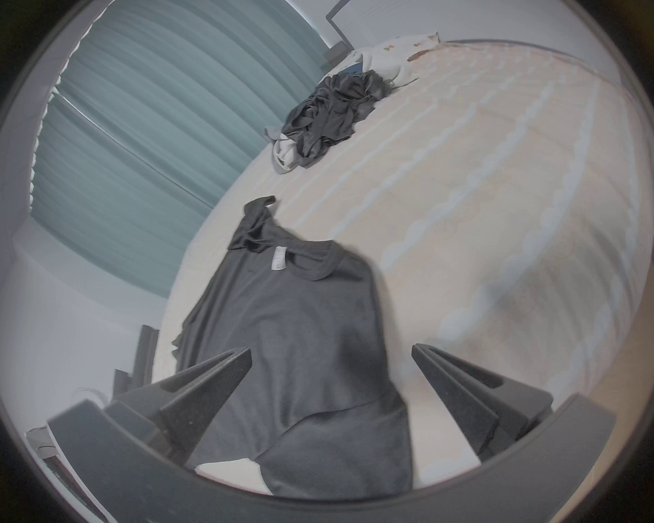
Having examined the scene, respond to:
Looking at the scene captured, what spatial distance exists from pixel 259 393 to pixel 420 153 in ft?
1.093

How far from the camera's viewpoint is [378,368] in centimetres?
10.8

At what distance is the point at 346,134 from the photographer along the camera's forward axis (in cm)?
30.6

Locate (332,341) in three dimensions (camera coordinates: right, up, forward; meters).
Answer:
(0.005, -0.067, 0.142)

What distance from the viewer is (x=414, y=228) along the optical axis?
0.145 metres

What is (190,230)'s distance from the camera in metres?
1.508

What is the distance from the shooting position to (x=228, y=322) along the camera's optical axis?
265mm

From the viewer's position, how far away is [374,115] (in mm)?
300

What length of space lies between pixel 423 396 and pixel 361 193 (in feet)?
0.691

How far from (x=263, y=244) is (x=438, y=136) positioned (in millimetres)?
300

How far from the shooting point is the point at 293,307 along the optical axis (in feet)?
0.623

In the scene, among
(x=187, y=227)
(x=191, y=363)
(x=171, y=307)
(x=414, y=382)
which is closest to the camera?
(x=414, y=382)

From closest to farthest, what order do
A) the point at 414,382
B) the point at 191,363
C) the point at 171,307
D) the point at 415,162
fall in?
1. the point at 414,382
2. the point at 415,162
3. the point at 191,363
4. the point at 171,307

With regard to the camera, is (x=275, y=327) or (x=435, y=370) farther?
(x=275, y=327)

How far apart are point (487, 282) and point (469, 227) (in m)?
0.046

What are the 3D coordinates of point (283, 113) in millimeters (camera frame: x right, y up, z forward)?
(-345, 1190, 1141)

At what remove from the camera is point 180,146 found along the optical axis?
1.002m

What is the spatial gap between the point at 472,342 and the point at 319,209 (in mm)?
230

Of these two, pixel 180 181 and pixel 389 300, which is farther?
pixel 180 181

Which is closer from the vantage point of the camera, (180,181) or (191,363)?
(191,363)

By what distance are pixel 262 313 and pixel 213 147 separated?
158.4cm

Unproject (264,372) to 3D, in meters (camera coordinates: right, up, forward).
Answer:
(-0.069, -0.122, 0.169)

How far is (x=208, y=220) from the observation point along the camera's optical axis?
102.3 cm
